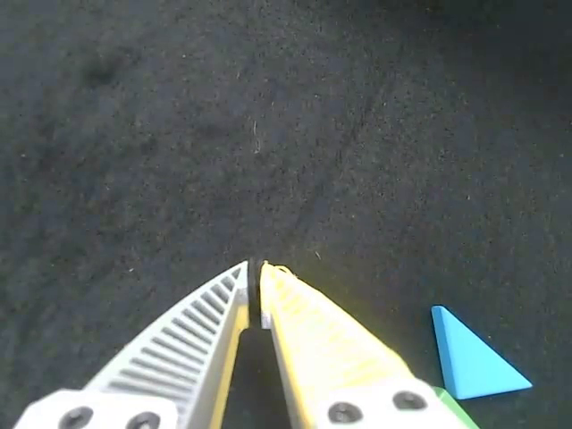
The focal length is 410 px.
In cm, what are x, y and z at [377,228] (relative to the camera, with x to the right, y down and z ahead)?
(4.1, 0.8, 16.7)

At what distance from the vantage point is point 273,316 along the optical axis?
11.1 cm

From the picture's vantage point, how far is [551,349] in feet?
0.551

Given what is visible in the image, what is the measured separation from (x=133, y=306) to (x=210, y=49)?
109 millimetres

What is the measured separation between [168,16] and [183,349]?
0.144 meters

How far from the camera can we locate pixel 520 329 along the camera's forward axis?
0.550 ft

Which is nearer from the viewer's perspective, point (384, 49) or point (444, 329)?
point (444, 329)

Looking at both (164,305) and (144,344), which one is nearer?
(144,344)

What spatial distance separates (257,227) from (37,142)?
0.284 feet

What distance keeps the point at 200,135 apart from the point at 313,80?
0.057 metres

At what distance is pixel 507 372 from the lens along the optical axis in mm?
154

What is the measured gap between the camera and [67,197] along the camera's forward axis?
0.147 m

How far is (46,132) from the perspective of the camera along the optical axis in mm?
151

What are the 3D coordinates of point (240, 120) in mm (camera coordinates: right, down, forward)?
(-15, -37, 168)

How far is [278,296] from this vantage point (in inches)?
4.56

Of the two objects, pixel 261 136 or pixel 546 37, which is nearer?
pixel 261 136

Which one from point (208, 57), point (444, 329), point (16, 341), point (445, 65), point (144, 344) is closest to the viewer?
point (144, 344)

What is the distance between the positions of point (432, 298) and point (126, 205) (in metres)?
0.124

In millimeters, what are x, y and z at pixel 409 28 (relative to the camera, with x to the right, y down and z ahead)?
(65, -88, 199)

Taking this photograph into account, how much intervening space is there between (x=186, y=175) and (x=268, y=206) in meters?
0.034

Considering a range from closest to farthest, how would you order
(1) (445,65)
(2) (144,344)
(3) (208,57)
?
(2) (144,344) < (3) (208,57) < (1) (445,65)

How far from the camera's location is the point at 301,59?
0.598 feet

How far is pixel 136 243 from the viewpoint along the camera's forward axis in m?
0.147
